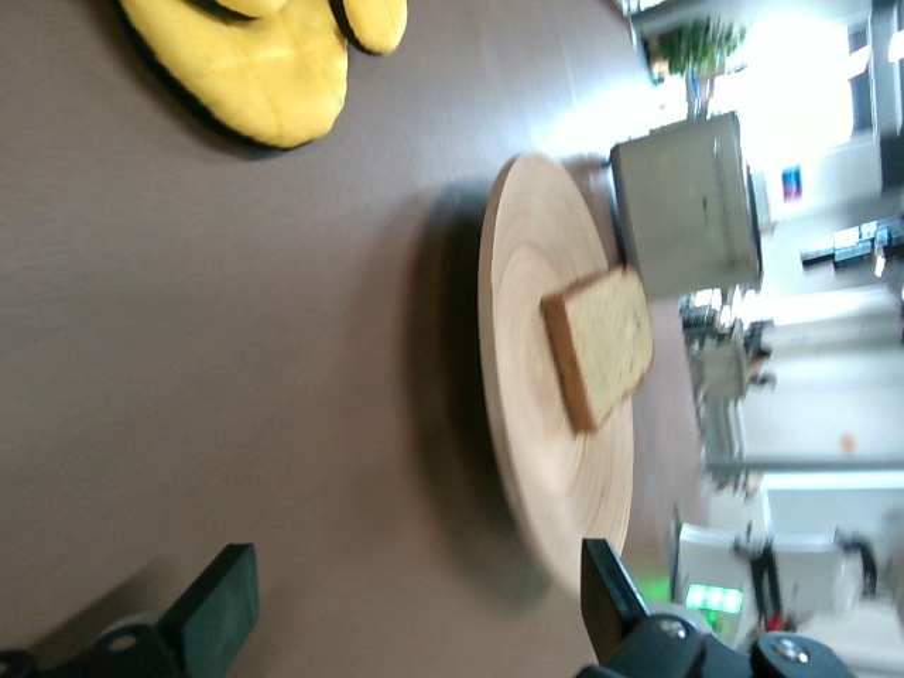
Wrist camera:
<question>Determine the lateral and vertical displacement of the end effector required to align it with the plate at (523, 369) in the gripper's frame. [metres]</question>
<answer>Right: 0.056 m, up: 0.027 m</answer>
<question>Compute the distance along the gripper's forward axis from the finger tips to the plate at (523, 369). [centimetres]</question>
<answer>21.7 cm</answer>
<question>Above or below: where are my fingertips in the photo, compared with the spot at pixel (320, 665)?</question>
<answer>Above</answer>
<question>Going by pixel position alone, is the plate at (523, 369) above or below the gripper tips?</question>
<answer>Above</answer>
